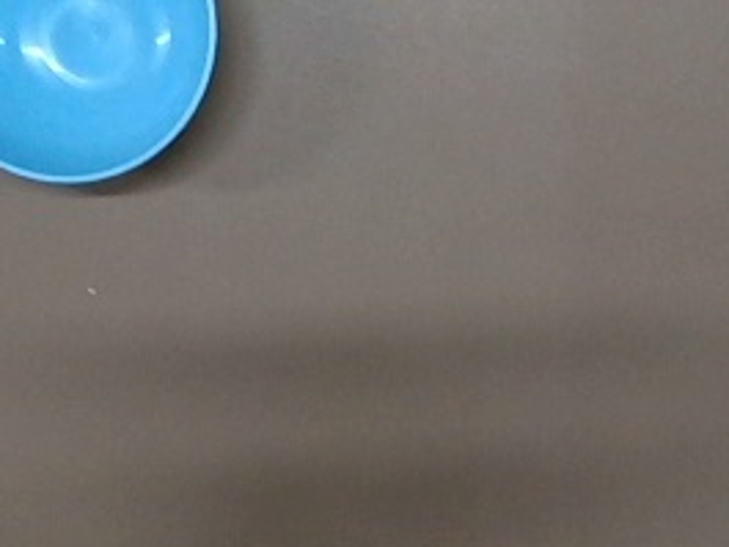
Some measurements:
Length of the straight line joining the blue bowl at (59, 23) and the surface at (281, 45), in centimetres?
10.4
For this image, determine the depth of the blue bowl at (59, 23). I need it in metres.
0.499
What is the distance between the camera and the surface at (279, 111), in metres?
0.516
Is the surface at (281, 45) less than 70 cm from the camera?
yes
